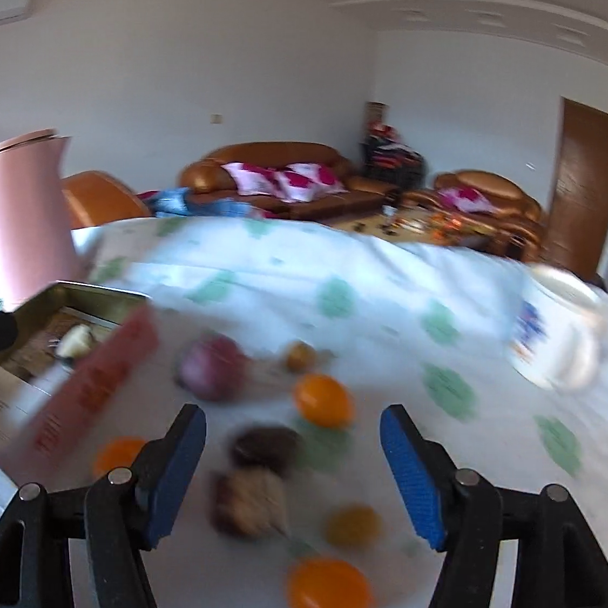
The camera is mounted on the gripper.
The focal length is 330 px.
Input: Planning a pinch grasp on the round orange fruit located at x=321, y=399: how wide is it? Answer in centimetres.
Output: Looks like 3.9 cm.
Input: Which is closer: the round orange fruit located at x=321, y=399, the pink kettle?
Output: Going with the round orange fruit.
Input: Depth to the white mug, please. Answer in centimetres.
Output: That's 22.8 cm.
